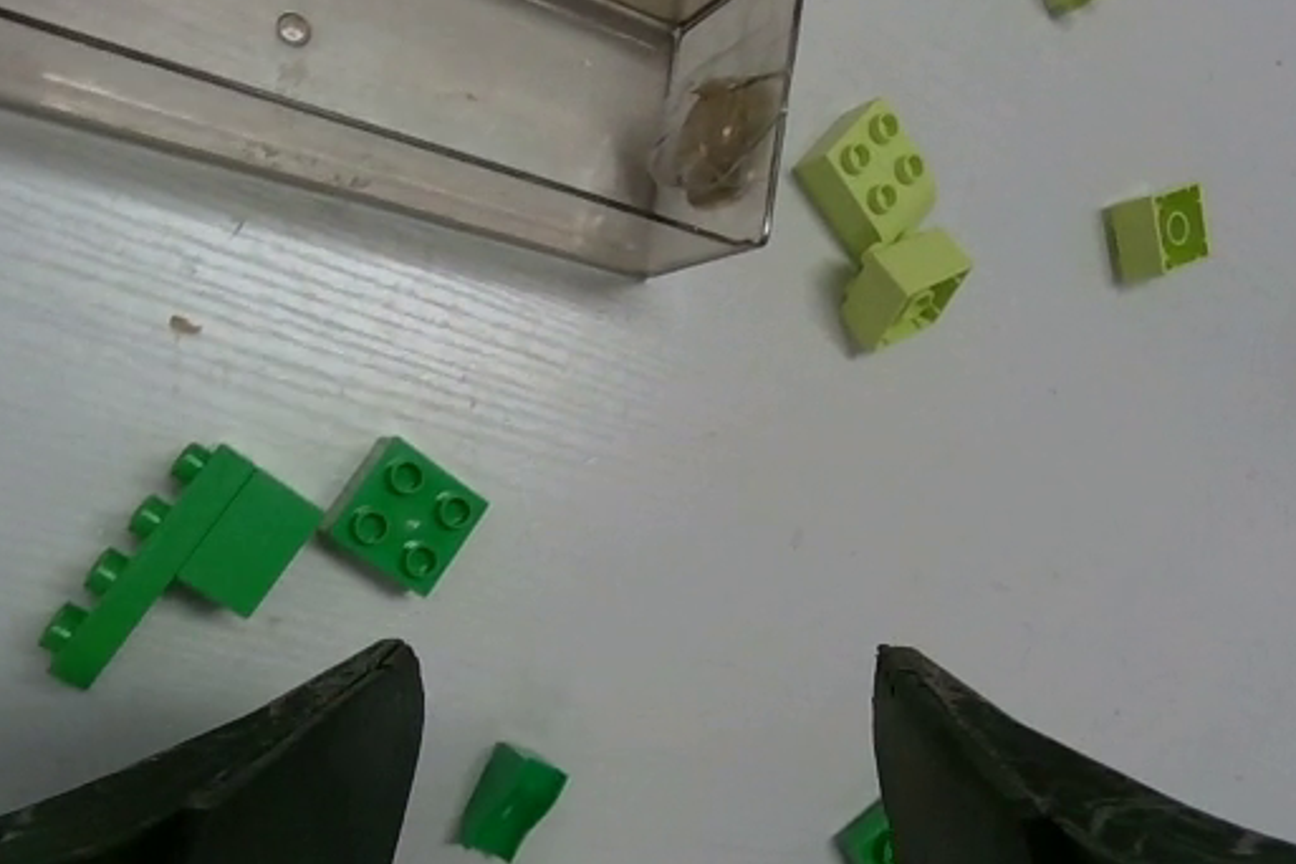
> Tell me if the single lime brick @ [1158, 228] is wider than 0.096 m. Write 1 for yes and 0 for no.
0
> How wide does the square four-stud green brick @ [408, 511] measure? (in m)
0.034 m
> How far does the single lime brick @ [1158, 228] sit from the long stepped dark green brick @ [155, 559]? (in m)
0.381 m
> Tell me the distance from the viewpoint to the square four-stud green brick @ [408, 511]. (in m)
0.263 m
